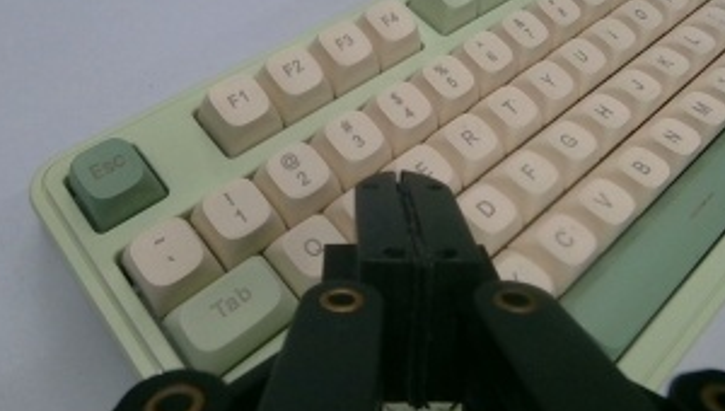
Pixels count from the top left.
Identify whichever of the spot at (646, 54) and the spot at (100, 259) lies farther from the camera.
A: the spot at (100, 259) B: the spot at (646, 54)
Answer: B
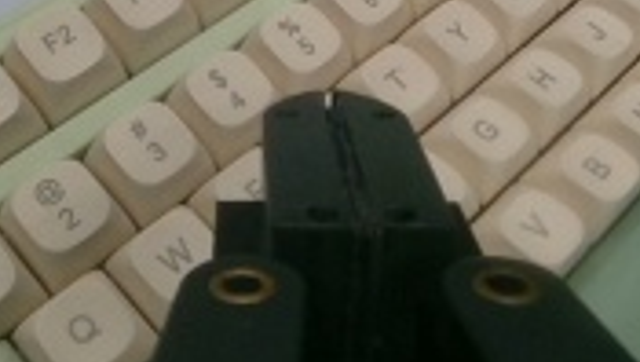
Identify whichever of the spot at (407, 287) and the spot at (42, 78) lies farther from the camera.
A: the spot at (407, 287) B: the spot at (42, 78)
Answer: B
